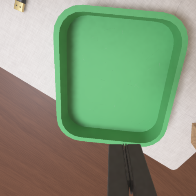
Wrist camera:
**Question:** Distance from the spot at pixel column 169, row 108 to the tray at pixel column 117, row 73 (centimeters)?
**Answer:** about 9.9 centimeters

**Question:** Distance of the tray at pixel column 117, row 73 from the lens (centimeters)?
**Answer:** about 25.3 centimeters

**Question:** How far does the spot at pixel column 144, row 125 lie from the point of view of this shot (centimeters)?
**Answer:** about 28.1 centimeters

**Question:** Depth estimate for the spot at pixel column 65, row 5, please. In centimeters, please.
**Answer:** about 23.1 centimeters

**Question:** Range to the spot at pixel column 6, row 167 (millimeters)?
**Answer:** about 367 millimeters

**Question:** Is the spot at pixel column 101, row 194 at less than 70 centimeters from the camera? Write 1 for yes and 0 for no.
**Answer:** 1

